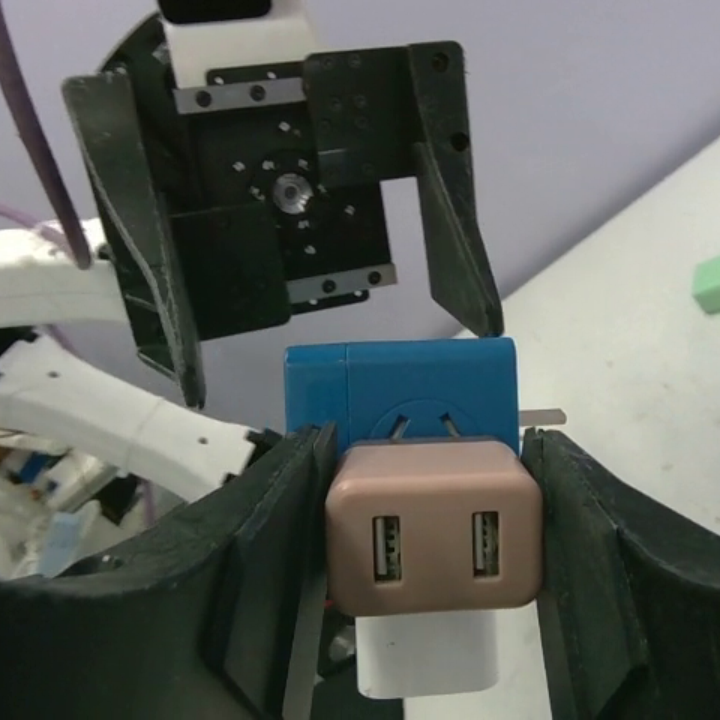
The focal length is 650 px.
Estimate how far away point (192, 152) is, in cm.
25.3
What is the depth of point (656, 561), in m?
0.071
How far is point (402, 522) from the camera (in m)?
0.115
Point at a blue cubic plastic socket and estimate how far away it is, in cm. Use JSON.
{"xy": [357, 383], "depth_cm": 16.1}
